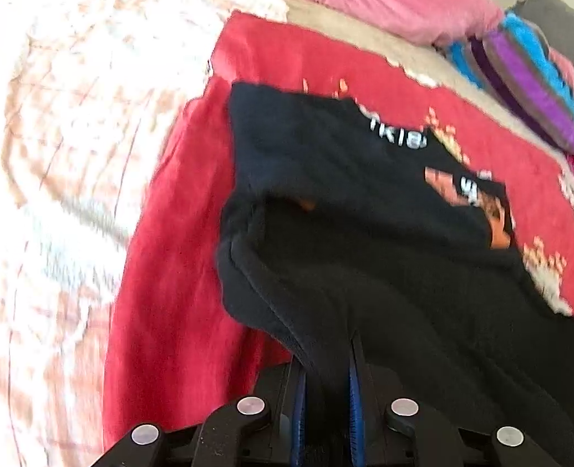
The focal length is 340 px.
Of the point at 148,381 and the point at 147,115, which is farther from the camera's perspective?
the point at 147,115

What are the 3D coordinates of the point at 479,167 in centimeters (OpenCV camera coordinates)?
(30.6, -11.2, 48.2)

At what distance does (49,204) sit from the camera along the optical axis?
22.3 cm

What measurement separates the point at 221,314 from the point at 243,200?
88mm

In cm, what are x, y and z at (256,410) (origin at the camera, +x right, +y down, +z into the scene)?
(-0.8, 4.2, 7.4)

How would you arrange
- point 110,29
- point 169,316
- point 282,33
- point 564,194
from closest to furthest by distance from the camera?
point 169,316, point 110,29, point 282,33, point 564,194

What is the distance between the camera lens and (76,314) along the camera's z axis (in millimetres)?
189

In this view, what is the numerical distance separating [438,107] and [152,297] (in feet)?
1.84

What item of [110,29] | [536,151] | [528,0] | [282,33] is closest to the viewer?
[110,29]

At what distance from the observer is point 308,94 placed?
1.239 ft

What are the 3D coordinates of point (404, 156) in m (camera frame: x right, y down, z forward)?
(0.142, -0.096, 0.394)

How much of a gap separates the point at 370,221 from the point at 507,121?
753 mm

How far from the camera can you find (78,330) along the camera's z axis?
18.4 centimetres

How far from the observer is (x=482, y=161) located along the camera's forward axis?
497mm

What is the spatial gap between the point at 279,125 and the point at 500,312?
290 millimetres

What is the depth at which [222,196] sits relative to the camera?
0.27 m

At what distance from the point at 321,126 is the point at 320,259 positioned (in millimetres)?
147

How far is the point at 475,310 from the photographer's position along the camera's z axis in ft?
0.94

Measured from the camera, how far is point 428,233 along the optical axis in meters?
0.31

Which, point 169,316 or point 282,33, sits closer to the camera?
point 169,316

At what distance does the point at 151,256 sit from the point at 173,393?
0.09 metres

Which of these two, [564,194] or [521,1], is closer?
[564,194]

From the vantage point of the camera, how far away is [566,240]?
48.3 cm
